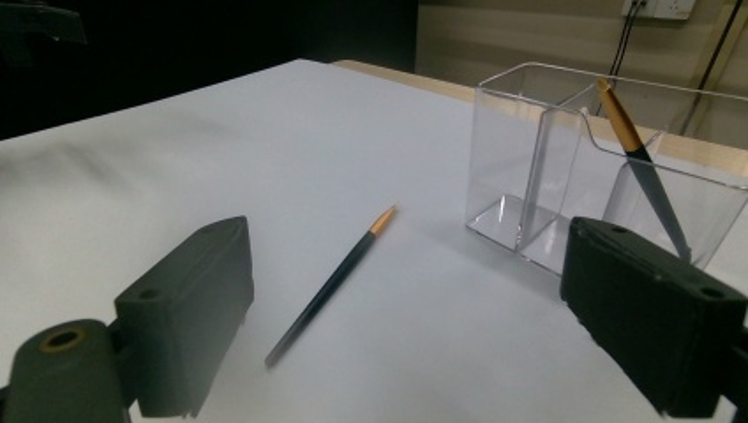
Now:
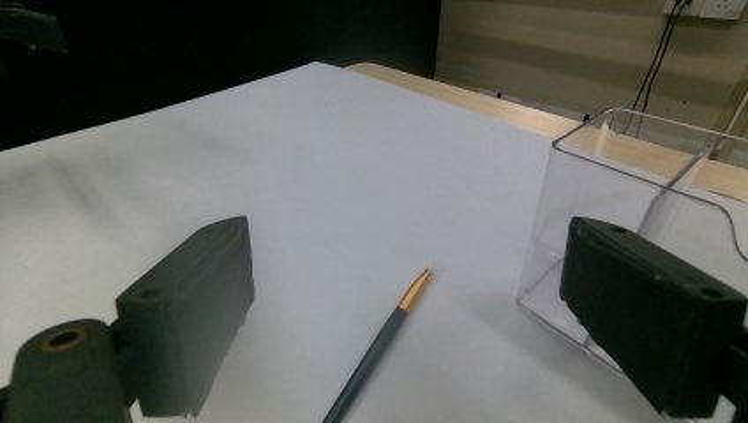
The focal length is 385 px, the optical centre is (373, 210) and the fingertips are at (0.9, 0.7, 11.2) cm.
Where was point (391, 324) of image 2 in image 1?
[362, 244]
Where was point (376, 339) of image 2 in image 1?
[350, 253]
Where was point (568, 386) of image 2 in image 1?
[501, 277]
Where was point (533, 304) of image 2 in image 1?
[478, 226]
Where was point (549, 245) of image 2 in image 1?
[490, 186]
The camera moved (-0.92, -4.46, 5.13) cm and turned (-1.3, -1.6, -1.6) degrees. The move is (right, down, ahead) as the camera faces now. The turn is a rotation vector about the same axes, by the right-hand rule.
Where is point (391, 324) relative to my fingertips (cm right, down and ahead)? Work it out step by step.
In image 1: (362, 244)
Lens distortion: small
Without the rotation = (362, 244) rotated by (1.3, 1.6, 1.6) degrees = (372, 235)
Shift in y = 235 − 324 = -89 px
Pixels from centre = 235 − 210 = 25 px
Depth = (focal length × move down − pixels from centre × move ahead) / shift = (385 × (-4.46) − 25 × 5.13) / (-89) = (-1717.1 − 128.25) / (-89) = -1845.35 / (-89) = 20.7 cm
Right of the camera = (x − centre x) × depth / focal length = (391 − 373) × 20.7 / 385 = 1.0 cm
Down from the camera = (y − centre y) × depth / focal length = (324 − 210) × 20.7 / 385 = 6.1 cm
From the fingertips = (right, down, depth) − fingertips = (1.0, 6.1, 20.7) − (0.9, 0.7, 11.2) = (0.1, 5.4, 9.5) cm
Would the fingertips close on that exact spot? no
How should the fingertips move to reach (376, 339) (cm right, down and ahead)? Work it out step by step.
In image 1: (350, 253)
Lens distortion: small
Without the rotation = (350, 253) rotated by (1.3, 1.6, 1.6) degrees = (360, 244)
Shift in y = 244 − 339 = -95 px
Pixels from centre = 244 − 210 = 34 px
Depth = (focal length × move down − pixels from centre × move ahead) / shift = (385 × (-4.46) − 34 × 5.13) / (-95) = (-1717.1 − 174.42) / (-95) = -1891.52 / (-95) = 19.9 cm
Right of the camera = (x − centre x) × depth / focal length = (376 − 373) × 19.9 / 385 = 0.2 cm
Down from the camera = (y − centre y) × depth / focal length = (339 − 210) × 19.9 / 385 = 6.7 cm
From the fingertips = (right, down, depth) − fingertips = (0.2, 6.7, 19.9) − (0.9, 0.7, 11.2) = (-0.7, 6.0, 8.7) cm
Would the fingertips close on that exact spot? no
